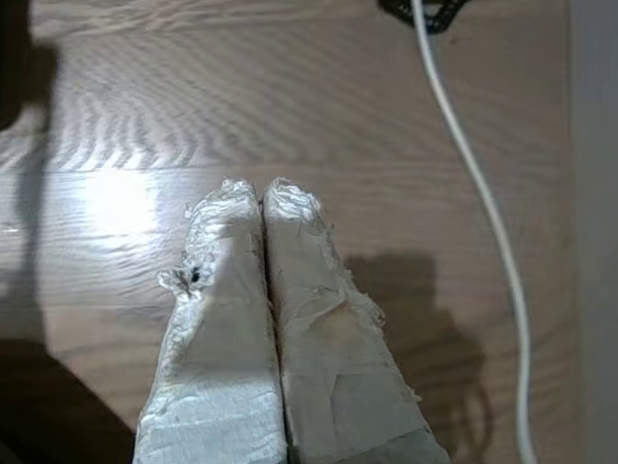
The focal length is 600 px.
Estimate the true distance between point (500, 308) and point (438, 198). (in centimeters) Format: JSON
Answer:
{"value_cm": 12.3}
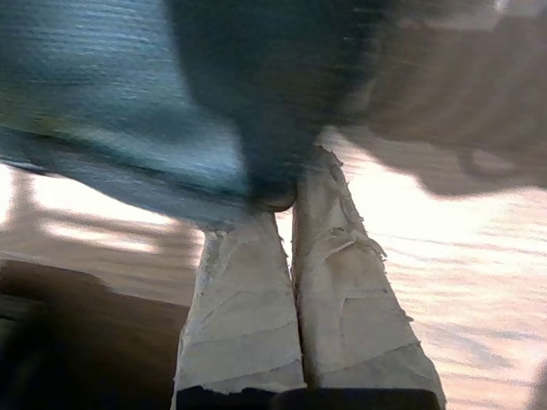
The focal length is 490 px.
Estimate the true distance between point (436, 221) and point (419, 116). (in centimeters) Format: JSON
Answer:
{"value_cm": 7.1}
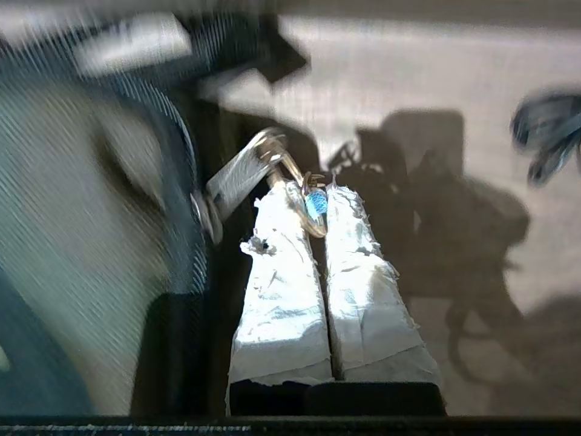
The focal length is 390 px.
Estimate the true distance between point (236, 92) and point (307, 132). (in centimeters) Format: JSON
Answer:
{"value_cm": 5.5}
